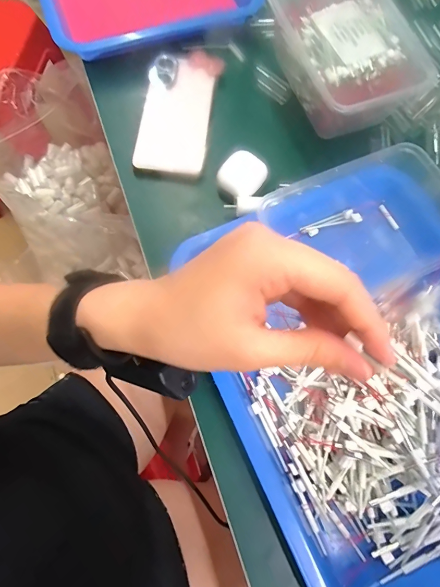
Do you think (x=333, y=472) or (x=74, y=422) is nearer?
(x=333, y=472)

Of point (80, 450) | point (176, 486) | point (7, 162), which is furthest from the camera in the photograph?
point (7, 162)

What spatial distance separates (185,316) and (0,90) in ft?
2.862

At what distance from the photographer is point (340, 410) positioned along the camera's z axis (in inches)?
9.68

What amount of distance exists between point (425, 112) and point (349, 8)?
0.138m

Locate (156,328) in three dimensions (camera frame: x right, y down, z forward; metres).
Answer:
(-0.029, 0.016, 0.155)

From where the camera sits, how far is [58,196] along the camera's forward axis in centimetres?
73.1

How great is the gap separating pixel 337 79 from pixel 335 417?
1.022 feet

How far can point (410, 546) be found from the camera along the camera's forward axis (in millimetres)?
252

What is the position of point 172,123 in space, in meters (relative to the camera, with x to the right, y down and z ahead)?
(-0.056, -0.203, 0.399)

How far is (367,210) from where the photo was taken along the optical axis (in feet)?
1.152

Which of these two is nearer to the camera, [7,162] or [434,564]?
[434,564]

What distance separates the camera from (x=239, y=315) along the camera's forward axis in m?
0.143

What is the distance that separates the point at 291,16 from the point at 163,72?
0.515 feet

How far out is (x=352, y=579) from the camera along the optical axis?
0.249m

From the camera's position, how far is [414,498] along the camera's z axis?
262 mm

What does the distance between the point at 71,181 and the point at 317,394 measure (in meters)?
0.715

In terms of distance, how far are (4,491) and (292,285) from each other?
38.3 cm

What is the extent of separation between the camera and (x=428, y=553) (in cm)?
25.2

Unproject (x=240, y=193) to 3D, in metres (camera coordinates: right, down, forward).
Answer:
(0.021, -0.104, 0.346)

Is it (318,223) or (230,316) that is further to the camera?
(318,223)

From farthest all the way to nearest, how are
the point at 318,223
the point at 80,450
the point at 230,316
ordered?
1. the point at 80,450
2. the point at 318,223
3. the point at 230,316

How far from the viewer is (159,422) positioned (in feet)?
1.773
